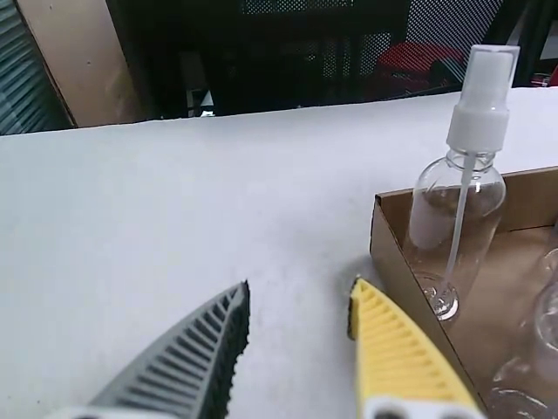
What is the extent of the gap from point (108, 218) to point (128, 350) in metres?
0.142

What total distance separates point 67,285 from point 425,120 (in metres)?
0.374

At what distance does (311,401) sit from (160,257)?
0.514ft

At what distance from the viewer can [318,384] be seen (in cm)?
21.6

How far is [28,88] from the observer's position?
0.984 meters

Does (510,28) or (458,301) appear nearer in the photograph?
(458,301)

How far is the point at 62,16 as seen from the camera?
1084 mm

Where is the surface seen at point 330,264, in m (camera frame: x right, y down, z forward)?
(0.036, 0.039, 0.282)

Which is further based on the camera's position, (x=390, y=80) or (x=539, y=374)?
(x=390, y=80)

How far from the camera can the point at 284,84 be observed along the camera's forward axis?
69.3 centimetres

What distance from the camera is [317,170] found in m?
0.375

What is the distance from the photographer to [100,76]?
126.3cm

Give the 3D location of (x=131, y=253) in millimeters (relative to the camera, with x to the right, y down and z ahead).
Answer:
(-117, 33, 309)

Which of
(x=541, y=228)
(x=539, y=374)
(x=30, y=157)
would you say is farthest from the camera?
(x=30, y=157)

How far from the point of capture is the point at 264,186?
0.363 metres

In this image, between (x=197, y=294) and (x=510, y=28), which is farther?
(x=510, y=28)

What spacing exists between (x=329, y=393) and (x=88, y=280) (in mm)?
190

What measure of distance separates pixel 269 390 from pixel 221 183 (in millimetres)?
206

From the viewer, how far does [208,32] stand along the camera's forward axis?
646mm

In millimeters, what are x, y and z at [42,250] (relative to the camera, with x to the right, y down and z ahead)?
(-192, 32, 319)

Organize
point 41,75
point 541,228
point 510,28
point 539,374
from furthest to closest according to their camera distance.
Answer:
point 41,75 > point 510,28 > point 541,228 > point 539,374

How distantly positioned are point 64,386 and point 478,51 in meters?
0.270

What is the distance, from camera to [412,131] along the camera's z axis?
0.412m
